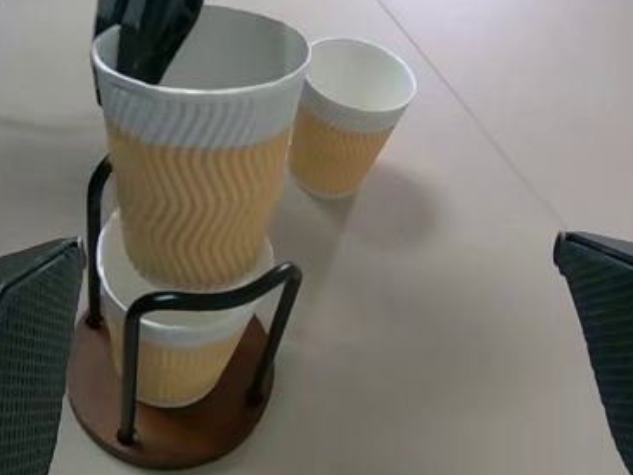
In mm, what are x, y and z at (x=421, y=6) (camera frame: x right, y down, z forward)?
(100, -222, 645)

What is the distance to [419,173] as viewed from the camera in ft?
1.608

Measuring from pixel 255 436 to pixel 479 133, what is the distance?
0.310 meters

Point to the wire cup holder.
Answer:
(166, 424)

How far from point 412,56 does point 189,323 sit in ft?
1.312

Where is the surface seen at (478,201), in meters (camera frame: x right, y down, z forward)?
(0.112, -0.026, 0.490)

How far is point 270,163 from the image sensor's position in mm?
224

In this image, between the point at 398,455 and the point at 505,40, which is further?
the point at 505,40

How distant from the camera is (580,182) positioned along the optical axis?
53.2 cm

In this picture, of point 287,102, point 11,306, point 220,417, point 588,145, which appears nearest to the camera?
point 11,306

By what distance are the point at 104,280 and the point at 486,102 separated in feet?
1.308

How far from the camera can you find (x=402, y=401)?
14.70 inches

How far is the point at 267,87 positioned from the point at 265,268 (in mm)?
93

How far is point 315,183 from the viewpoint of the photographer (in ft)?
1.456

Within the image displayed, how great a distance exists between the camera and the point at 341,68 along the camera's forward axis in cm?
43.5

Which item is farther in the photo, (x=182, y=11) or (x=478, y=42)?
(x=478, y=42)

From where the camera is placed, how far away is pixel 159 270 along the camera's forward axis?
249 mm

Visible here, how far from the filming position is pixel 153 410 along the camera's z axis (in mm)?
323
